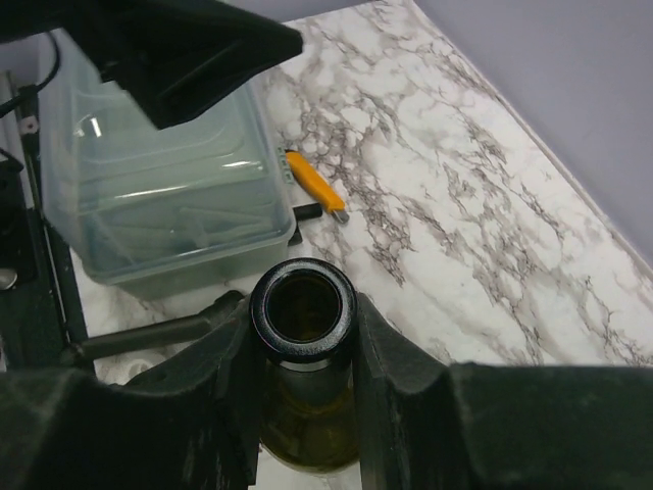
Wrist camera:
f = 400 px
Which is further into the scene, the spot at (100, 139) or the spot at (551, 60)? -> spot at (551, 60)
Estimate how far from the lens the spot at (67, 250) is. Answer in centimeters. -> 52.4
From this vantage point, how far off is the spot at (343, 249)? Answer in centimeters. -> 54.0
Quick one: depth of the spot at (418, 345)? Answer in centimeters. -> 48.9
